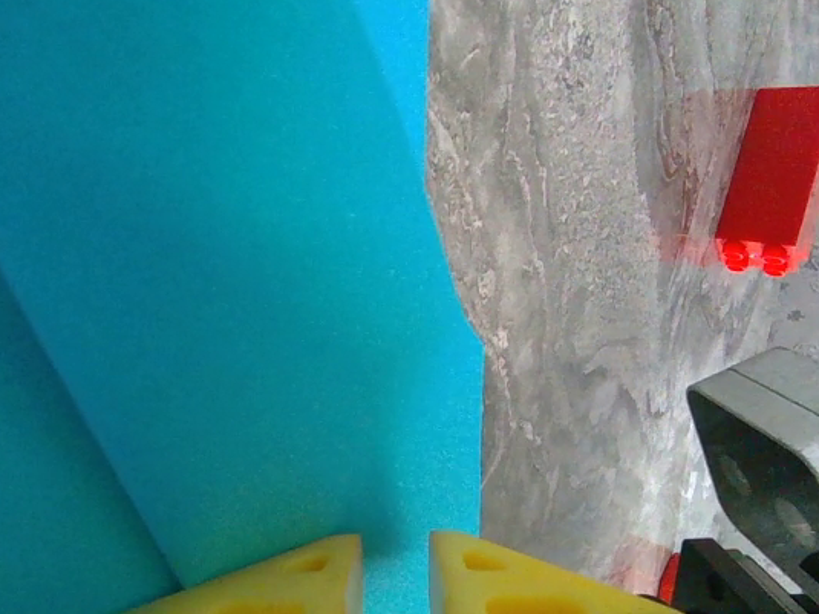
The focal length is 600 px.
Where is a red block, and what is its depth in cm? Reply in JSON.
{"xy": [775, 199], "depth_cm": 26.3}
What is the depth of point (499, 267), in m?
0.12
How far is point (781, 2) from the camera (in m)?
0.28
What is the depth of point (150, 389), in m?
0.06
